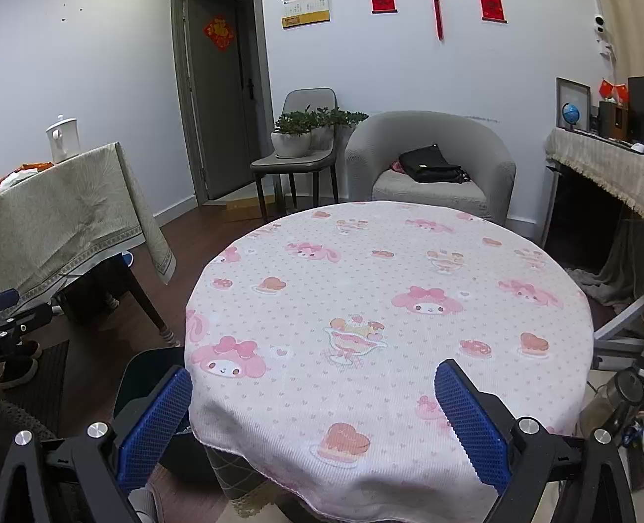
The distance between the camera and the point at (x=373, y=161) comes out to 47.7 inches.
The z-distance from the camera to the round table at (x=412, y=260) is 14.4 inches.
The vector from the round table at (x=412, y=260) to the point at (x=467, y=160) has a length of 46.6 inches.
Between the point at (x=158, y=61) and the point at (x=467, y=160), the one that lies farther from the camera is the point at (x=158, y=61).
